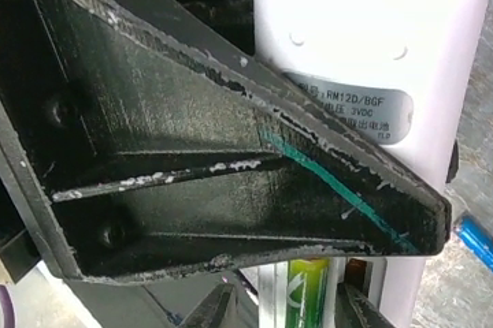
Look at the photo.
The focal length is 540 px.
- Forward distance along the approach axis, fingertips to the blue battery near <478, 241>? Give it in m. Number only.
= 0.088
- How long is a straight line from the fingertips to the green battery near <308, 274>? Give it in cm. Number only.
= 1.8
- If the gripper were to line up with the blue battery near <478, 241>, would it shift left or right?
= right
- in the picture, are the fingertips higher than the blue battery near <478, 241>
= no
